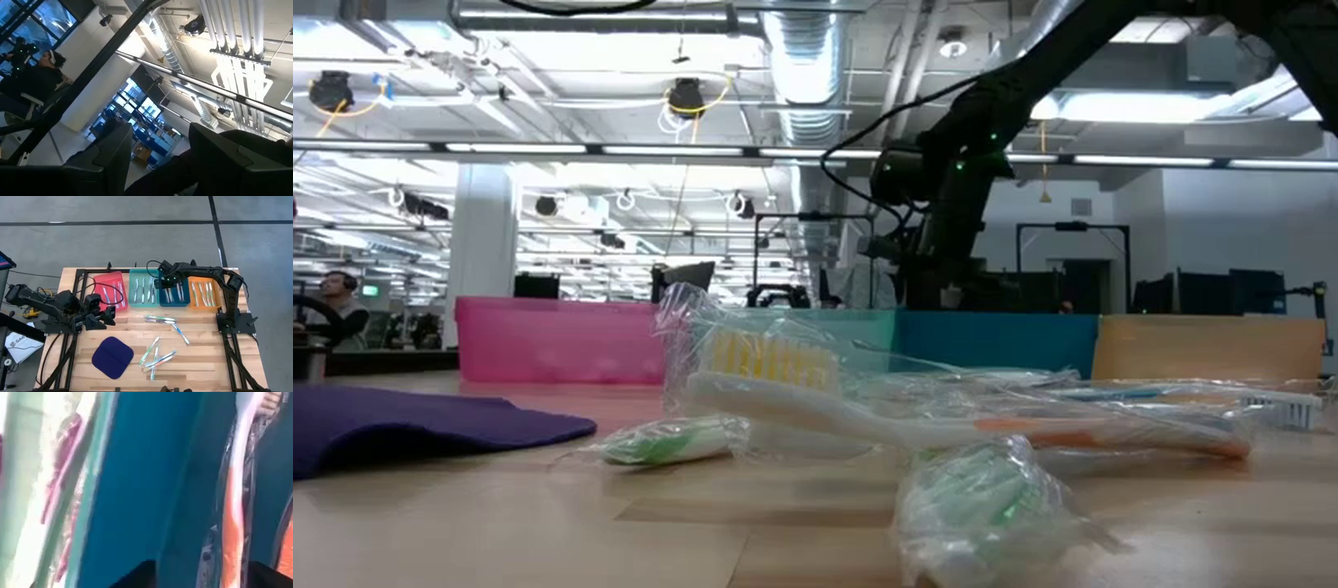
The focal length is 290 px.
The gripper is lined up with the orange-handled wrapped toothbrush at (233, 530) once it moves 14 millimetres right and 9 millimetres up.
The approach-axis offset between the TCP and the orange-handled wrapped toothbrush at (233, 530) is 20 millimetres.
